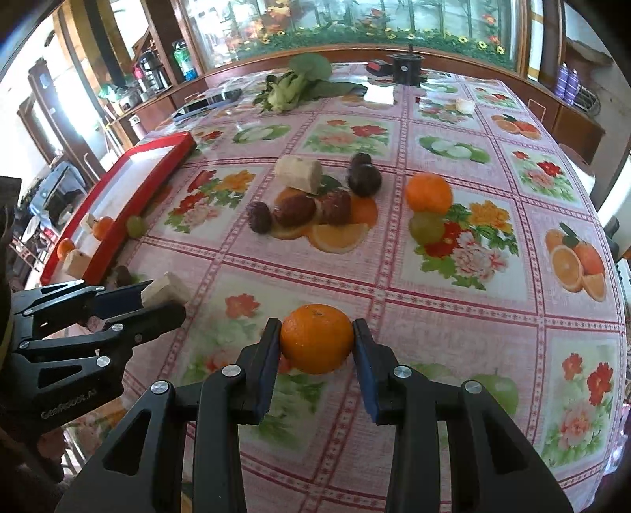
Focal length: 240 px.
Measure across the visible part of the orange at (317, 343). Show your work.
Physical span: about 3.4 cm
Edge pixels: (317, 303), (317, 375)
Apparent span = 375 - 303 = 72 px
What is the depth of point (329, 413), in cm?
11.1
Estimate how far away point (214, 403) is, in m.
0.060
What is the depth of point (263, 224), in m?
0.180
